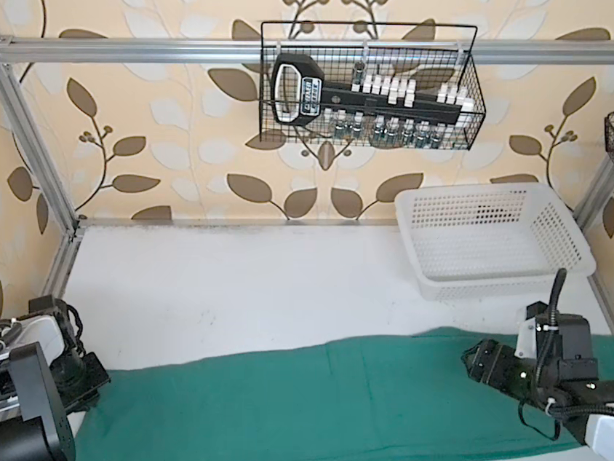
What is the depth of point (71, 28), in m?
0.925
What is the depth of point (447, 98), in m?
0.836
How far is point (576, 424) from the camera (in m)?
0.618
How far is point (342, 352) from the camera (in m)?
1.003
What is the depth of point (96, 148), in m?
1.114
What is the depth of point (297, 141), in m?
1.120
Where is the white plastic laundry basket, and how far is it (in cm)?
(505, 239), 119.8 cm
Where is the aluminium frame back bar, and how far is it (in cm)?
(9, 51), 92.7 cm
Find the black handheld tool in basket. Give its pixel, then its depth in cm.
(301, 92), 86.1 cm
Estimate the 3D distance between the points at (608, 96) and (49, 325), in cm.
105.5
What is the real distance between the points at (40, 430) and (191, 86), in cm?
71.1
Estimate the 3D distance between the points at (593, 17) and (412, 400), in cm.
72.2
